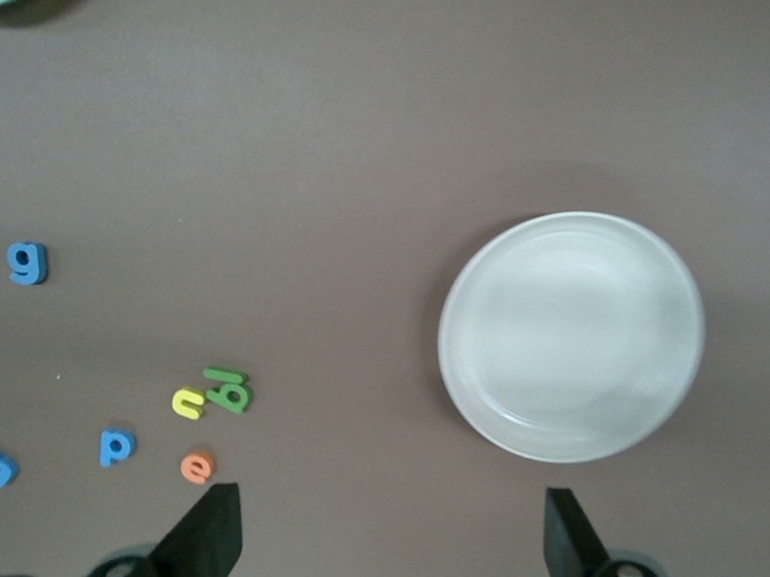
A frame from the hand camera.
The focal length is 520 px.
For a two-finger grasp, how wide is the plate at (571, 345), in inches?
Answer:
7.9
